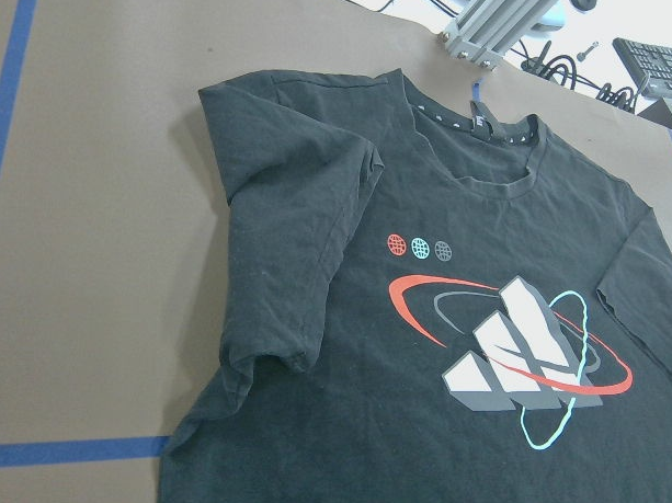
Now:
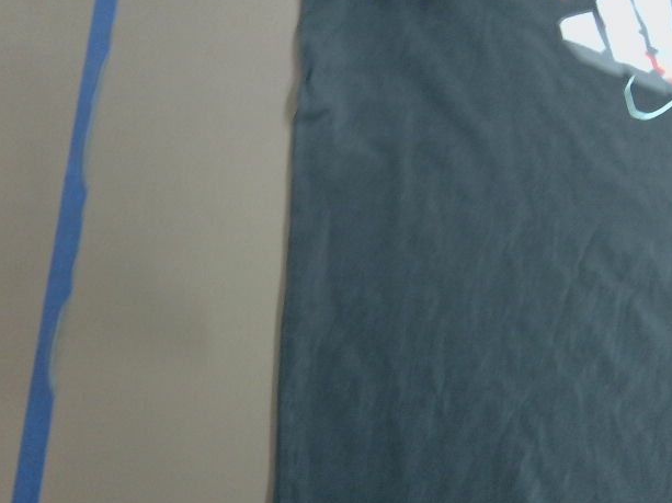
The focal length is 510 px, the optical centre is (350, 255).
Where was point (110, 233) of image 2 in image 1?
out of view
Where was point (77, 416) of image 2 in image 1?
out of view
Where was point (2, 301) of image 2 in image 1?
out of view
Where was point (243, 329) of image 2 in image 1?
out of view
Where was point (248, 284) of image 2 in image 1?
out of view
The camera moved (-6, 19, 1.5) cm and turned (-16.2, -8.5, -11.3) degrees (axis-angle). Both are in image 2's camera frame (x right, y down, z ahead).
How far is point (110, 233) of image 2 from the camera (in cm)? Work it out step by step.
In image 1: out of view, so can't triangulate
Estimated depth ≈ 22.3 cm
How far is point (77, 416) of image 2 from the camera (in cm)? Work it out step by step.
In image 1: out of view, so can't triangulate
Estimated depth ≈ 21.1 cm
